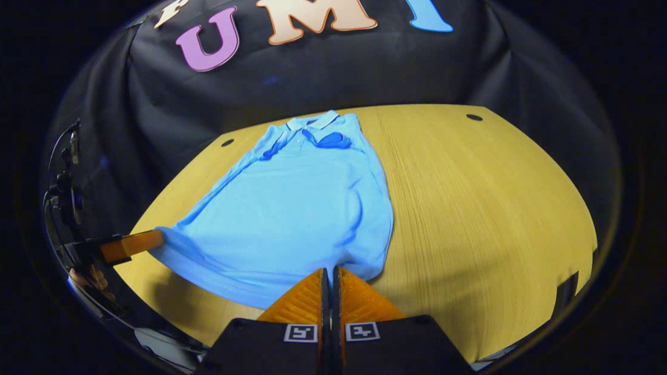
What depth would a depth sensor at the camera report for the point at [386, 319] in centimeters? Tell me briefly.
It's about 7.3 cm away.
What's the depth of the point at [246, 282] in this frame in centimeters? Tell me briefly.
Its depth is about 17.9 cm.
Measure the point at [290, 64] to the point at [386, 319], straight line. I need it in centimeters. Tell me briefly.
They're about 70.6 cm apart.
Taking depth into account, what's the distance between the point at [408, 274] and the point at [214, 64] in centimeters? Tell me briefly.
84.2 cm or so.
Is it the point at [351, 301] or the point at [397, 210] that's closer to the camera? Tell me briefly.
That's the point at [351, 301].
